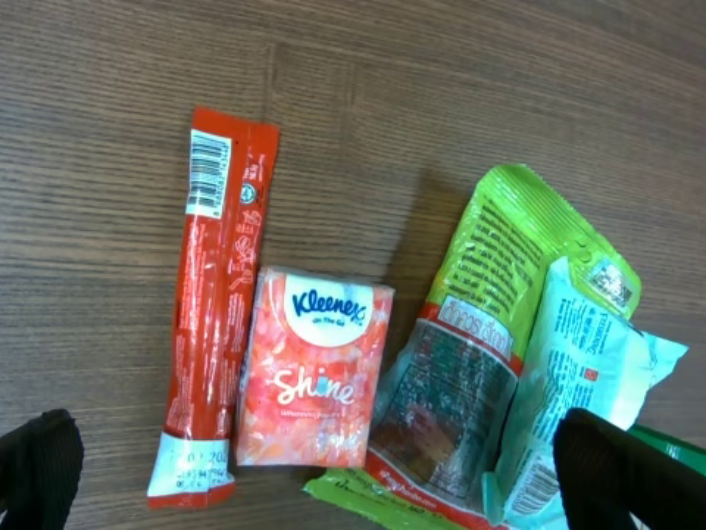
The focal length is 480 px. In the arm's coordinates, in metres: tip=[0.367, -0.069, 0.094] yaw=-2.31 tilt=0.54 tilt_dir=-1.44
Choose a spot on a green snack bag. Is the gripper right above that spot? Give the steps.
Green snack bag: pixel (447, 383)
Where the gripper would land: (231, 342)
Gap right in the picture ≈ 0.092 m
Gap up in the picture ≈ -0.022 m
Picture right, in the arm's axes = (cos(yaw), sin(yaw)) = (cos(-2.31), sin(-2.31)) = (-0.674, -0.739)
Picture up, in the arm's axes = (-sin(yaw), cos(yaw)) = (0.739, -0.674)
Move = gap right · picture right + gap up · picture up = 0.092 · (-0.674, -0.739) + (-0.022) · (0.739, -0.674) = (-0.078, -0.053) m
New position = tip + move = (0.367, -0.069) + (-0.078, -0.053) = (0.289, -0.122) m
Length of the move = √((-0.078)² + (-0.053)²) = 0.094 m
Lined up (within 0.02 m)? 0.094 ≥ 0.02, so no
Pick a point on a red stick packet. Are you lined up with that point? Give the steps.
Red stick packet: pixel (233, 155)
Where the gripper would land: (231, 342)
Gap right in the picture ≈ 0.002 m
Gap up in the picture ≈ 0.072 m
Picture right, in the arm's axes = (cos(yaw), sin(yaw)) = (cos(-2.31), sin(-2.31)) = (-0.674, -0.739)
Picture up, in the arm's axes = (-sin(yaw), cos(yaw)) = (0.739, -0.674)
Move = gap right · picture right + gap up · picture up = 0.002 · (-0.674, -0.739) + 0.072 · (0.739, -0.674) = (0.052, -0.050) m
New position = tip + move = (0.367, -0.069) + (0.052, -0.050) = (0.419, -0.119) m
Length of the move = √(0.052² + (-0.050)²) = 0.072 m
Lined up (within 0.02 m)? 0.072 ≥ 0.02, so no
